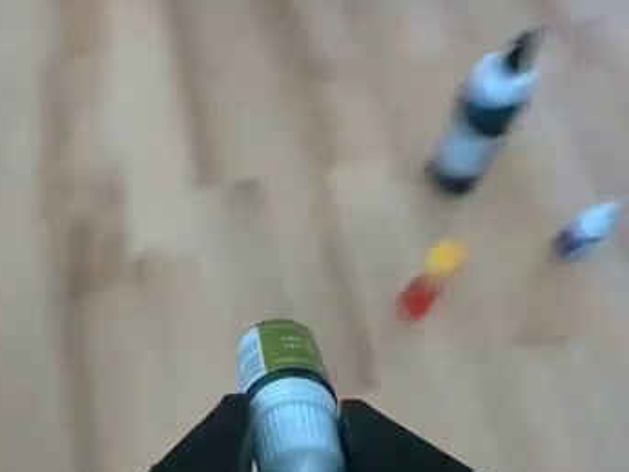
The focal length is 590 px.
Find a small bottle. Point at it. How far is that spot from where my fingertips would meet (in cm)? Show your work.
Where the fingertips would meet: at (295, 422), depth ≈ 11.0 cm
Small bottle: at (504, 75), depth ≈ 30.8 cm
Ahead = object depth - fingertip depth = 30.8 - 11.0 = 19.8 cm
Right of the fingertips ≈ 12.9 cm
Down from the fingertips ≈ -14.7 cm
Distance = √(ahead² + right² + down²) = √(19.8² + 12.9² + (-14.7)²) = 27.8 cm
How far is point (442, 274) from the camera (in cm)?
30.7
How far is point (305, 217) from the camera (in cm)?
38.4
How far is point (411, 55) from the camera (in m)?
0.44
